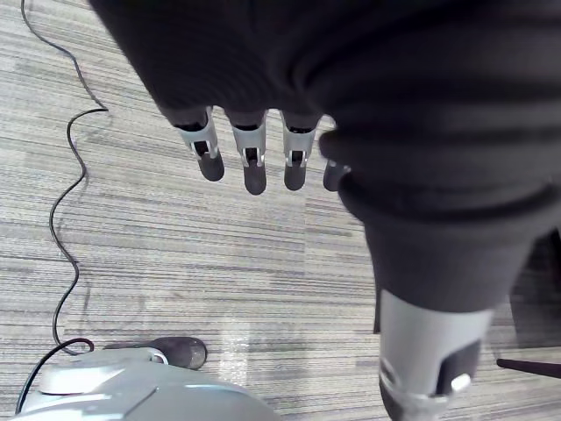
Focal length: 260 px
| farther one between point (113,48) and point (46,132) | point (113,48) |
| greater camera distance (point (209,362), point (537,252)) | point (537,252) |
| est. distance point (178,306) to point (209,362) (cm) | 12 |
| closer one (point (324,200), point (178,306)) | point (178,306) |
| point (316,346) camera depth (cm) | 58 |
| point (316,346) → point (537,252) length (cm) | 89 |
